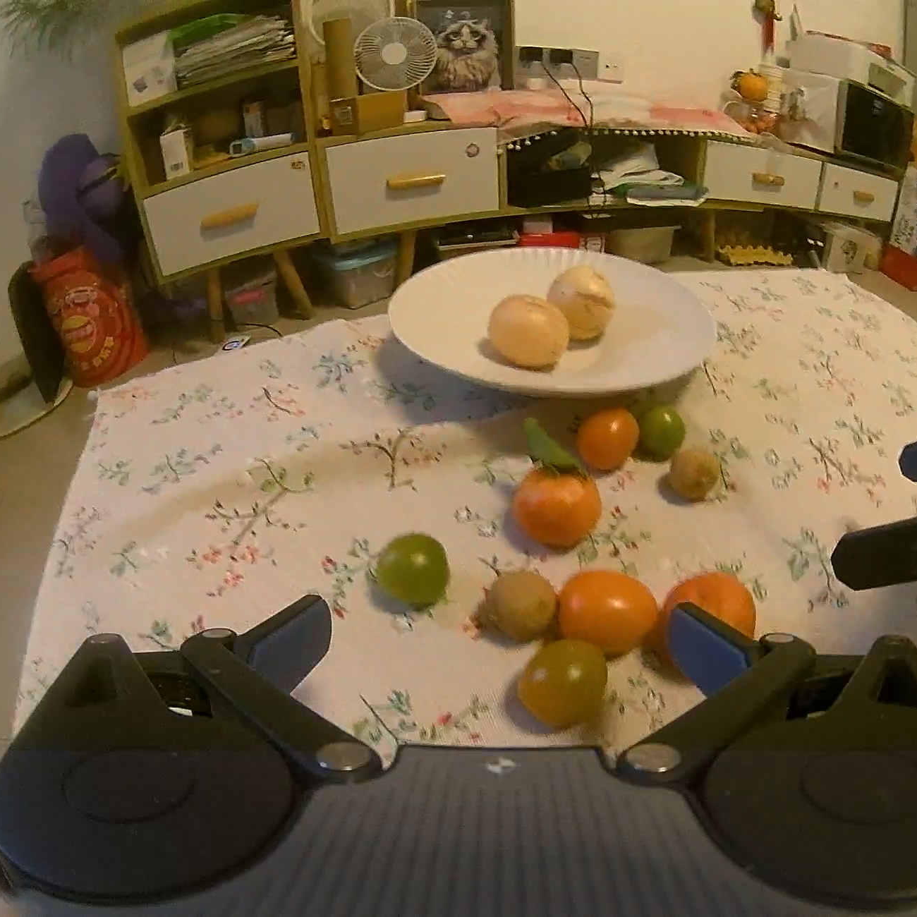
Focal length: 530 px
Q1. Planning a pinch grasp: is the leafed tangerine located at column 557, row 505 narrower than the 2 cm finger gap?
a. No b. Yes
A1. a.

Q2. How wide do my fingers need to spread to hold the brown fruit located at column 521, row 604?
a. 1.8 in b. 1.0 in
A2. b.

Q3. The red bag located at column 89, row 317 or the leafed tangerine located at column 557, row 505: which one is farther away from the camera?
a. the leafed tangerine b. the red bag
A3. b.

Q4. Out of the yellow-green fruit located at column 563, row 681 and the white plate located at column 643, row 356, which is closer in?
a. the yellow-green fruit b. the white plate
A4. a.

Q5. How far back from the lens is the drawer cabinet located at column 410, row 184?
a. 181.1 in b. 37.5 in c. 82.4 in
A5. b.

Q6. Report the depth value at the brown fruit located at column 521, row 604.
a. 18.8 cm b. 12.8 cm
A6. a.

